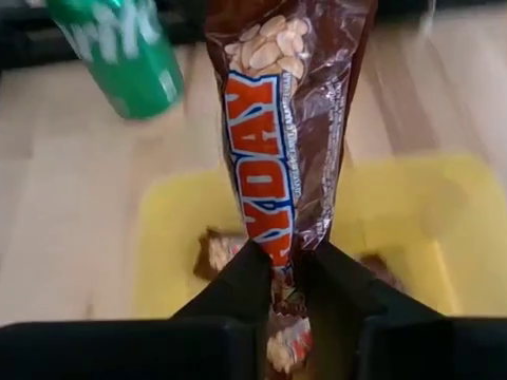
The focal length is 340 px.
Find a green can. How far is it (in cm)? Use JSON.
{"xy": [111, 30], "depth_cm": 20.8}
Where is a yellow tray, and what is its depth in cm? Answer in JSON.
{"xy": [424, 210], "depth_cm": 21.0}
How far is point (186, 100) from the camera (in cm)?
29.7
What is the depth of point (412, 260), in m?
0.22
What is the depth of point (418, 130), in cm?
26.5
